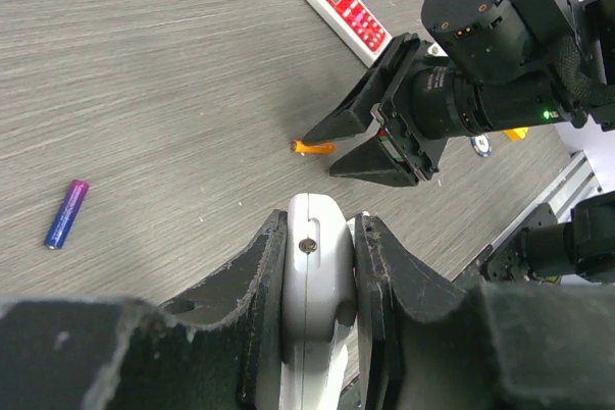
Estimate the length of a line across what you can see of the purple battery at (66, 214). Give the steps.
Actual size ≈ 4.3 cm
Edge pixels: (51, 247), (82, 181)
Size in pixels = √((82 - 51)² + (247 - 181)²) = 73 px
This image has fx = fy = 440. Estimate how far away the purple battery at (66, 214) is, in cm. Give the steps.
Depth = focal length × actual size / size in pixels = 440 × 4.3 / 73 = 25.9 cm
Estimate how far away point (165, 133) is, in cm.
33.0
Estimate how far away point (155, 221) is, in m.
0.31
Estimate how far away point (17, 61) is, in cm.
28.4
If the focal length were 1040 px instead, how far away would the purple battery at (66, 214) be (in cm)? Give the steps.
Depth = focal length × actual size / size in pixels = 1040 × 4.3 / 73 = 61.3 cm
